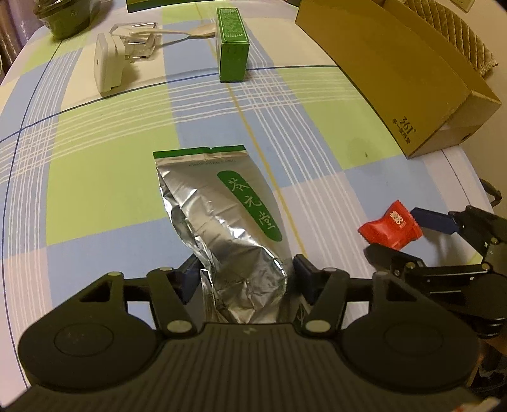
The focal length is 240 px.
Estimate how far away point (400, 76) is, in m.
0.212
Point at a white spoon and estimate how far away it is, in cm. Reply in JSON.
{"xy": [193, 32], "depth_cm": 28.7}
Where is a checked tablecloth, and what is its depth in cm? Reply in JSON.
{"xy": [94, 177], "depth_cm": 18.5}
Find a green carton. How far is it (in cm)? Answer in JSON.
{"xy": [233, 47], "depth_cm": 21.3}
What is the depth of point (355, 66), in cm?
27.7
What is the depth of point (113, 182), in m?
0.186
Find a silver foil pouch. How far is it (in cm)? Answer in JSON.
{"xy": [228, 222], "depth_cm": 13.0}
